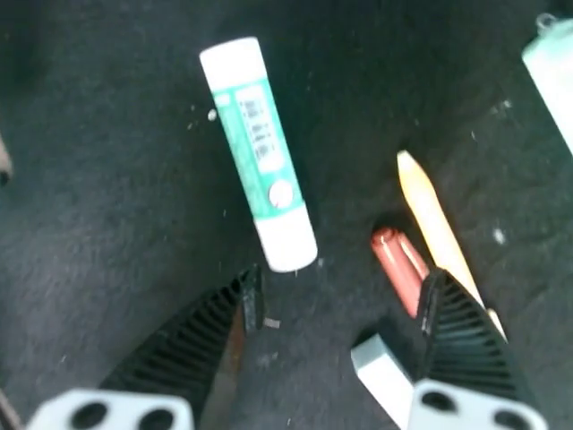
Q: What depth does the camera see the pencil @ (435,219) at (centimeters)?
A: About 16.4 cm
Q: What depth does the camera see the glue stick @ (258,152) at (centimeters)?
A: About 14.6 cm
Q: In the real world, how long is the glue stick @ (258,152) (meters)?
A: About 0.087 m
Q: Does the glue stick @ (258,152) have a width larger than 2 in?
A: No
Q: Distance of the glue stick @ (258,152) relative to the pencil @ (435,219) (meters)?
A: About 0.077 m
